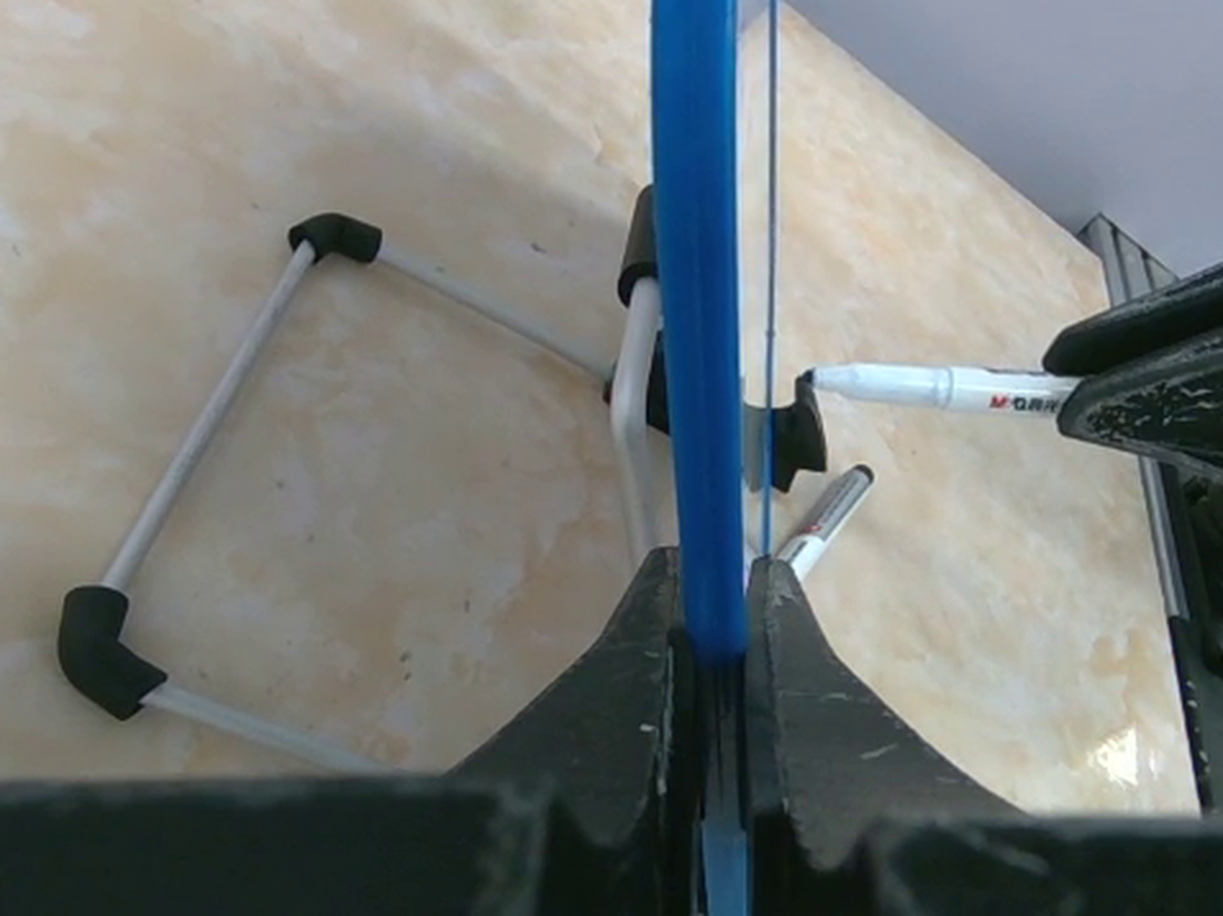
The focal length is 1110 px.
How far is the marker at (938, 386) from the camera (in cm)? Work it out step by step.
Actual size: about 5.7 cm
Opposite edges: (803, 377), (1069, 396)
Apparent size = sqrt((1069 - 803)^2 + (396 - 377)^2) = 267 px
Depth = focal length * actual size / apparent size = 1110 * 5.7 / 267 = 23.7 cm
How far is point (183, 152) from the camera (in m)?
0.298
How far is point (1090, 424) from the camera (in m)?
0.236
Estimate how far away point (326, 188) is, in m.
0.324
